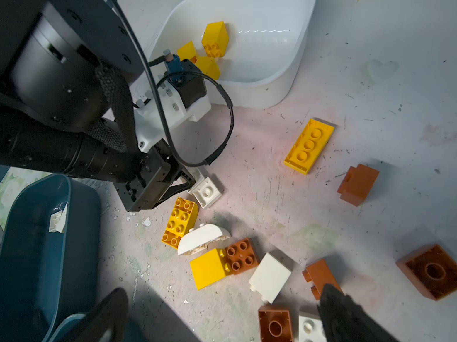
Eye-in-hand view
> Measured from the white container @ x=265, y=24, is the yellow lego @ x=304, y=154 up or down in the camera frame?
Down.
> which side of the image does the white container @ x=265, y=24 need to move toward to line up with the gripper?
Left.
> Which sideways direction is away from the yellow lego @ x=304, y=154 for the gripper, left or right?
Left.
